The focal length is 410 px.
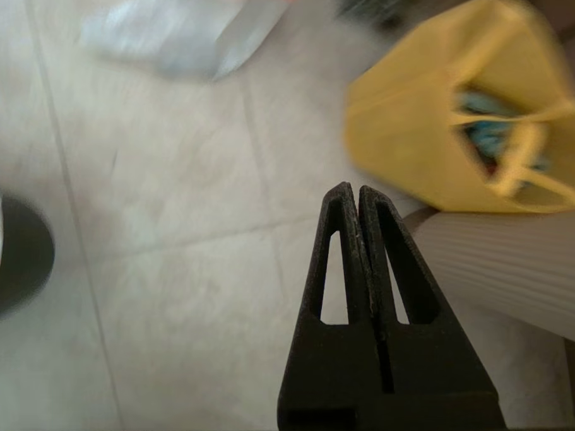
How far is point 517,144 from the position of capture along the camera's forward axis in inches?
17.07

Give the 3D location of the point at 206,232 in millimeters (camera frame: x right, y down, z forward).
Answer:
(-136, 28, 699)

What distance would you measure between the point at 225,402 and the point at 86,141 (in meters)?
0.491

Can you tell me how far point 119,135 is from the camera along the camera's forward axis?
673 millimetres

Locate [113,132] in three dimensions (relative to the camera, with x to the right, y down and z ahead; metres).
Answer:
(-0.275, -0.133, 0.672)

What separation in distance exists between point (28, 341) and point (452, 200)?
68.6cm

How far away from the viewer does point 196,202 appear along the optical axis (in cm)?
69.5

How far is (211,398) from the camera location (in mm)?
710

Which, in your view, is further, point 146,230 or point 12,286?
point 146,230

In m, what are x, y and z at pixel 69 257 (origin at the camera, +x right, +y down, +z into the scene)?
(-0.343, 0.066, 0.671)

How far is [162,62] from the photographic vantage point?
25.36 inches

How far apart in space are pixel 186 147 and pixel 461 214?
45.0 cm

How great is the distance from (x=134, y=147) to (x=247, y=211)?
208mm

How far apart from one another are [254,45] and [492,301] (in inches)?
20.40

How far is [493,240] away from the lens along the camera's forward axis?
0.473 meters

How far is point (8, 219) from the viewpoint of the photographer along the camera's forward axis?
0.537m

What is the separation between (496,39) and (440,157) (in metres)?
0.162

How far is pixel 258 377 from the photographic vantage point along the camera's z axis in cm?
72.0

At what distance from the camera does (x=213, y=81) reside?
0.690 meters

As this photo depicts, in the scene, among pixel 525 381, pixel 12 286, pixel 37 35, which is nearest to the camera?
pixel 12 286

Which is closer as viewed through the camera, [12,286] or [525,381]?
[12,286]

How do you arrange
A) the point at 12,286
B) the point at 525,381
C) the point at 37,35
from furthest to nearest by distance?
the point at 525,381, the point at 37,35, the point at 12,286
